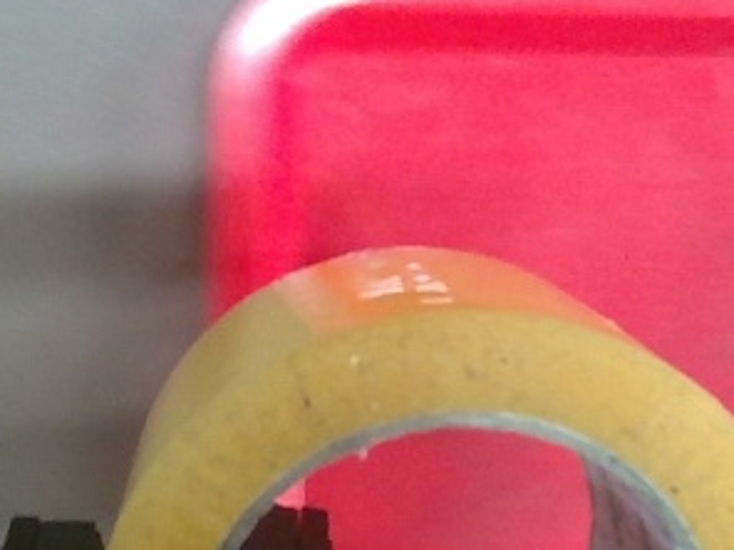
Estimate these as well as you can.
So how far away from us is the red tray at 616,78 in this picture? Reply in plain English.
=> About 29.7cm from the camera.
depth from camera for the tape at 464,511
Reply in plain English.
=> It's 31.5cm away.
Which has the larger distance to the camera, the surface at 226,258 or the surface at 529,504? Reply in plain English.
=> The surface at 529,504.
